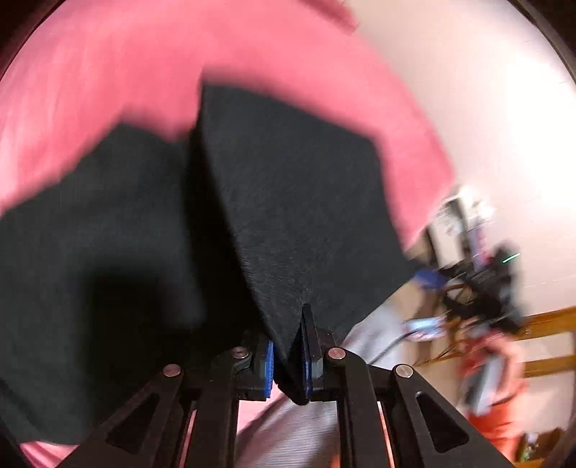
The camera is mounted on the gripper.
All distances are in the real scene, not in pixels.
(1) How distant is pixel (224, 280) from pixel (233, 361)? No need to be exact. Use a full sentence.
Solution: The straight-line distance between pixel (233, 361) and pixel (224, 280) is 6 cm.
(2) distance from camera to pixel (145, 188)? No need to be exact. Use a full sentence.
Solution: Pixel (145, 188) has a depth from the camera of 11 cm.
(3) Is the separation between pixel (133, 305) and the camera under 5.2 cm? Answer yes or no.
Solution: No.
(4) Which object, pixel (233, 361) or pixel (224, 280), has more distance to the camera? Use a full sentence.
Solution: Of pixel (233, 361) and pixel (224, 280), the more remote from the camera is pixel (224, 280).
(5) What's the z-distance of pixel (213, 293) from the camera? No need to be exact. Use a full sentence.
Solution: By my estimate, pixel (213, 293) is 12 cm from the camera.
(6) Is pixel (204, 167) at less than 8 cm from the camera? Answer yes or no.
Solution: No.
(7) Depth to pixel (225, 274), please. No need to be exact. Use a full sentence.
Solution: The distance between the lens and pixel (225, 274) is 12 cm.
